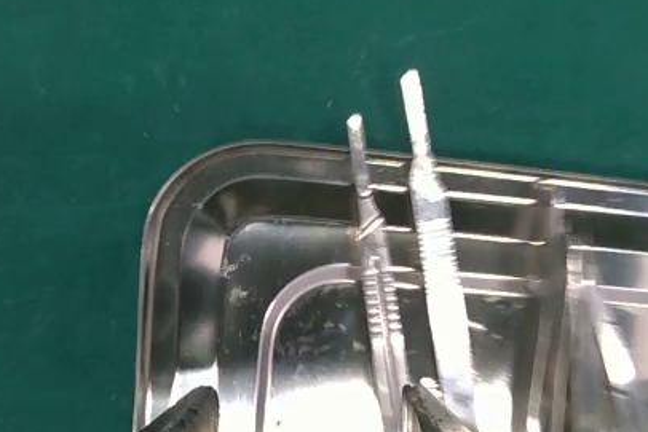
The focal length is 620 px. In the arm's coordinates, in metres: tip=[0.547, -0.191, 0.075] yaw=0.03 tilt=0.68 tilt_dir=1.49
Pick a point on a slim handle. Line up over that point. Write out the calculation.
Slim handle: pixel (377, 302)
Going straight down, the gripper lands at: (304, 342)
Gap right in the image ≈ 0.022 m
Gap up in the image ≈ 0.012 m
Image right, in the arm's axes = (cos(yaw), sin(yaw)) = (cos(0.03), sin(0.03)) = (1.000, 0.030)
Image up, in the arm's axes = (-sin(yaw), cos(yaw)) = (-0.030, 1.000)
Move = gap right × image right + gap up × image up = 0.022 × (1.000, 0.030) + 0.012 × (-0.030, 1.000) = (0.022, 0.013) m
Goal = tip + move = (0.547, -0.191) + (0.022, 0.013) = (0.569, -0.178) m
Length of the move = √(0.022² + 0.013²) = 0.026 m
Lined up before the move (within 0.02 m)? 0.026 ≥ 0.02, so no
